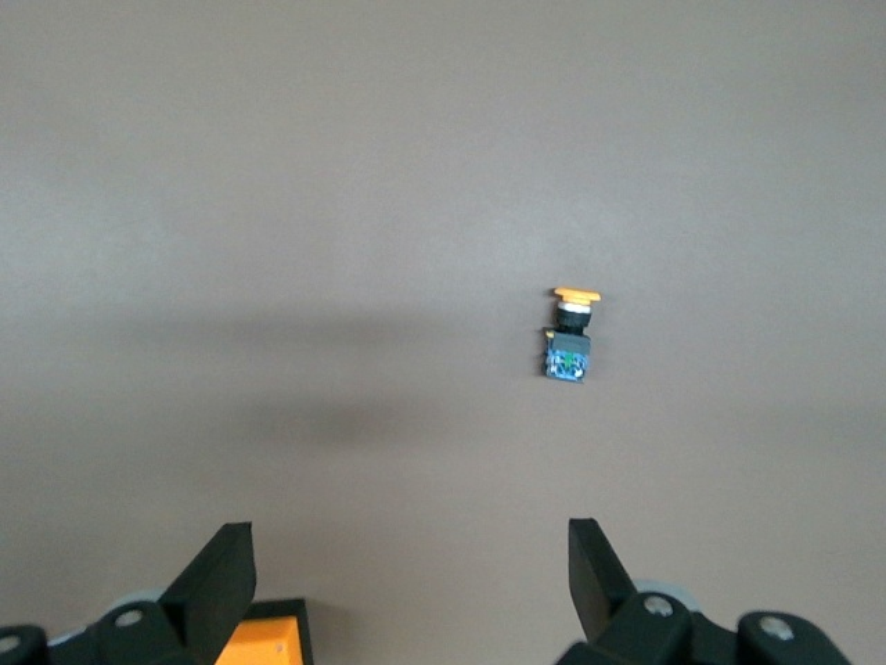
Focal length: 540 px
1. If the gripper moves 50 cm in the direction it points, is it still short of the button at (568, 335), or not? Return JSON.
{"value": false}
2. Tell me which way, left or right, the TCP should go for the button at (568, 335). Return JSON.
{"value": "right"}
